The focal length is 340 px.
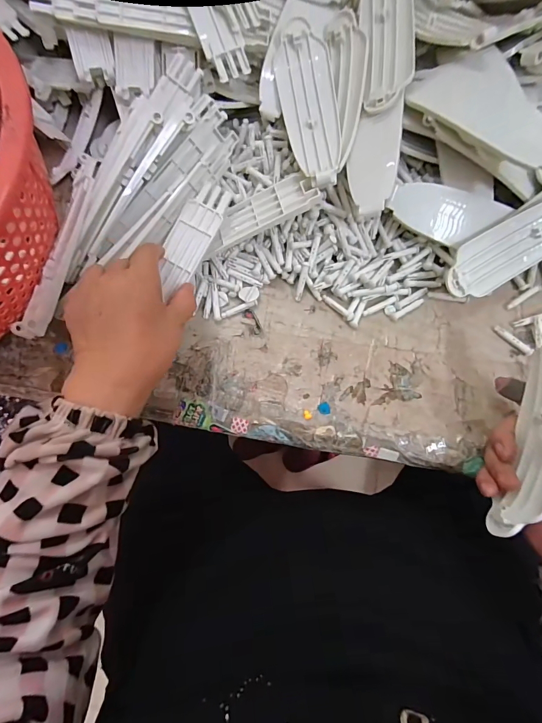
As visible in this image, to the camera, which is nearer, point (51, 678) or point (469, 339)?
point (51, 678)

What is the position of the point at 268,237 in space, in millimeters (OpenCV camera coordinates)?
(-3, -127, 353)

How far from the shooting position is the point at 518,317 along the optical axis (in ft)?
1.13

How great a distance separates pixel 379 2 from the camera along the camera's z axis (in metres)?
0.32

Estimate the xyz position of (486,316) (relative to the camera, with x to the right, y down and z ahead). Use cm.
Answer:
(21.6, -4.6, 34.6)

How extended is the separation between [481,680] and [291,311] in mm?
348

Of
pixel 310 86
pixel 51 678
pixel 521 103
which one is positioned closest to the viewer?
pixel 51 678

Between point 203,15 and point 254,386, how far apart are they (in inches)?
13.94

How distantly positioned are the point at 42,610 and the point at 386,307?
0.35 metres

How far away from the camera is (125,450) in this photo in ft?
0.77

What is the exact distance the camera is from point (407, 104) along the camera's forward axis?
1.013ft

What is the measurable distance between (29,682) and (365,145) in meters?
0.45

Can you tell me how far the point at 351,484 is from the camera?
94.7 centimetres

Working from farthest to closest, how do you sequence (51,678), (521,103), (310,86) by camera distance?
(310,86) > (521,103) > (51,678)

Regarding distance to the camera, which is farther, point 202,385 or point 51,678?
point 202,385

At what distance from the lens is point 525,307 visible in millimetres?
350

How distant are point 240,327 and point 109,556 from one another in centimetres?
22.3

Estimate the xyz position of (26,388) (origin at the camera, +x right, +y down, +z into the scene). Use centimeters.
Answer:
(-24.5, 2.7, 34.5)

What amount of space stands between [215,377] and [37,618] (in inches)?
8.20

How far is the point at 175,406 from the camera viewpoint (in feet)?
1.10

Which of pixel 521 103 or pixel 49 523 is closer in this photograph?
pixel 49 523

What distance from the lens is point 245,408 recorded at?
0.33 metres

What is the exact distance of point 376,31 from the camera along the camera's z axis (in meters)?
0.33
